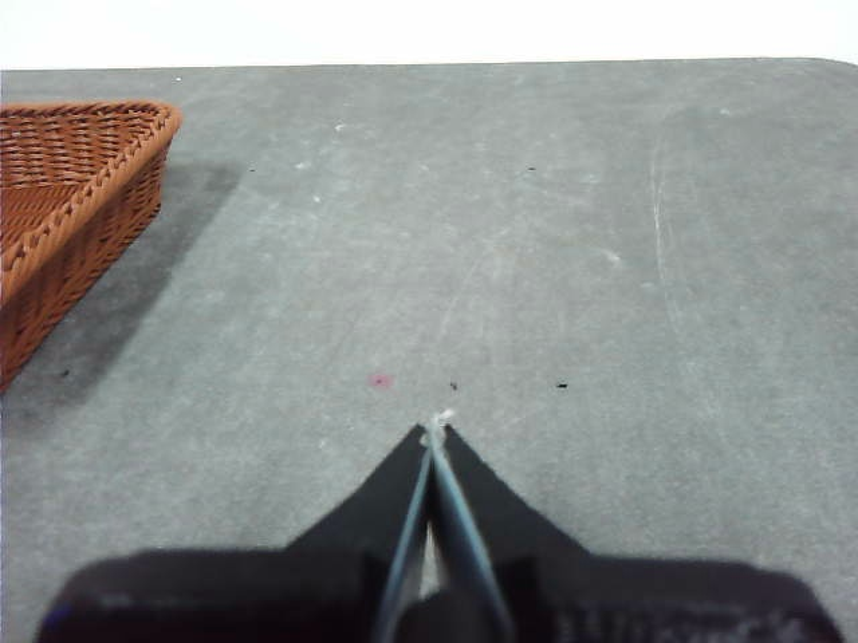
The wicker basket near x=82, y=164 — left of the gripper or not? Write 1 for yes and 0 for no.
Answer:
1
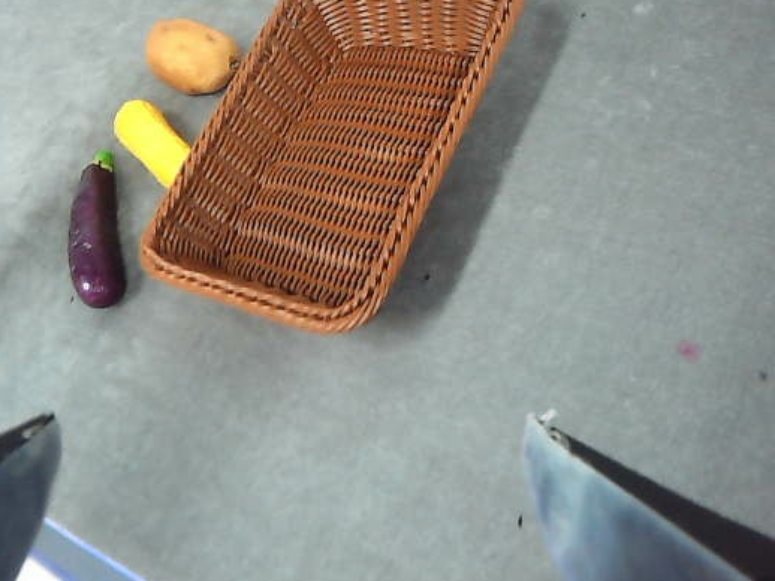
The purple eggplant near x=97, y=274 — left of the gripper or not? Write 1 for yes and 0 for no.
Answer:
1
